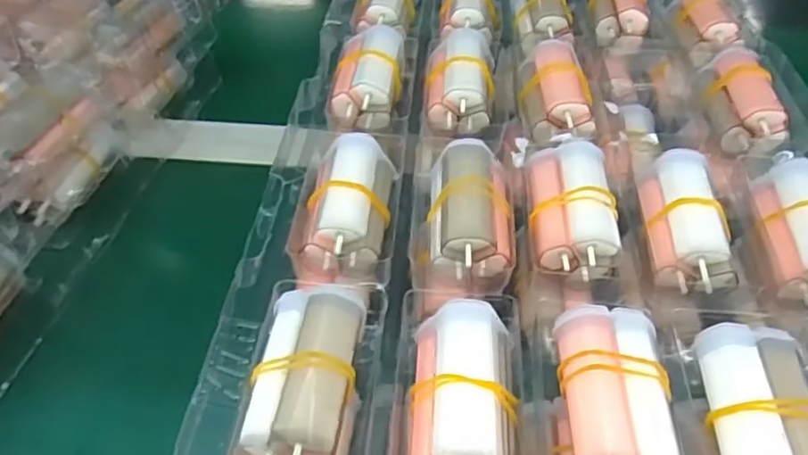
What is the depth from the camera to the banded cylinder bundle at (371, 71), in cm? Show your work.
Edges: (381, 23), (359, 130)
Real span across the line of sight ≈ 6.1 cm
Apparent span = √((381 − 359)² + (130 − 23)²) = 109 px
Focal length ≈ 630 px
Distance from the camera = focal length × real span ÷ apparent span = 630 × 6.1 ÷ 109 = 35.3 cm
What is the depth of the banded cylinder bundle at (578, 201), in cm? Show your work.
Edges: (569, 140), (584, 281)
Real span across the line of sight ≈ 6.4 cm
Apparent span = √((584 − 569)² + (281 − 140)²) = 142 px
Distance from the camera = focal length × real span ÷ apparent span = 630 × 6.4 ÷ 142 = 28.4 cm
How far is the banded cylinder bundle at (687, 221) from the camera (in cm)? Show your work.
Edges: (672, 148), (699, 291)
Real span across the line of sight ≈ 6.5 cm
Apparent span = √((699 − 672)² + (291 − 148)²) = 146 px
Distance from the camera = focal length × real span ÷ apparent span = 630 × 6.5 ÷ 146 = 28.0 cm
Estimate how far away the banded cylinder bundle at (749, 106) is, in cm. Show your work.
Edges: (725, 48), (769, 151)
Real span across the line of sight ≈ 6.2 cm
Apparent span = √((769 − 725)² + (151 − 48)²) = 112 px
Distance from the camera = focal length × real span ÷ apparent span = 630 × 6.2 ÷ 112 = 34.9 cm
